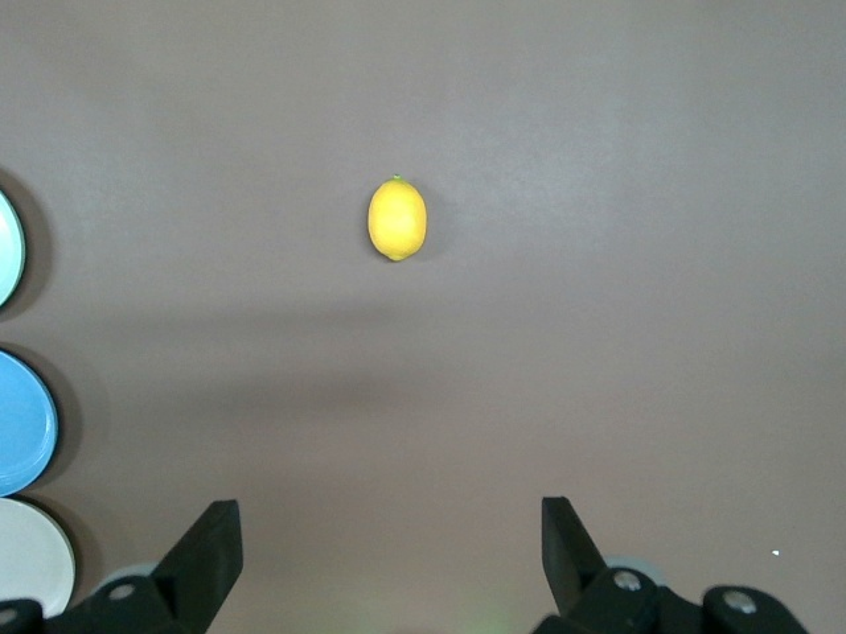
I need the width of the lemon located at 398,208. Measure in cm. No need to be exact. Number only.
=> 6
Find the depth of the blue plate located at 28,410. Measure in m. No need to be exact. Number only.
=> 0.63
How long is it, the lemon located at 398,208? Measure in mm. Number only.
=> 95
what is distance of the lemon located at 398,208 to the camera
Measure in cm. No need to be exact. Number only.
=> 54
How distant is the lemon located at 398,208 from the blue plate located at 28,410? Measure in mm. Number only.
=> 524
